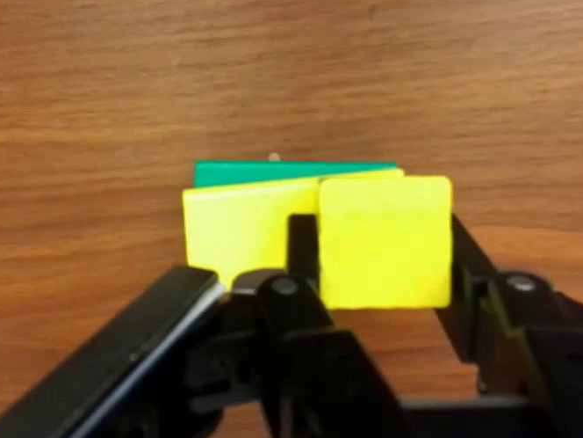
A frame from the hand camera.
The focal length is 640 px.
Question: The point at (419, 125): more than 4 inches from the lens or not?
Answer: Yes.

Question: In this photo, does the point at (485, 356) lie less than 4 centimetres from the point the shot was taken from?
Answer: No.

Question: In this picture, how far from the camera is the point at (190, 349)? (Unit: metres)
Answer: 0.108 metres.

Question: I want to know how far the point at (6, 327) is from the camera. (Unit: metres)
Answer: 0.235 metres.

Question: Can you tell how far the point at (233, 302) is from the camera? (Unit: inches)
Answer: 4.7 inches.

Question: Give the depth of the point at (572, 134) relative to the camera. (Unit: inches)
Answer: 8.9 inches.

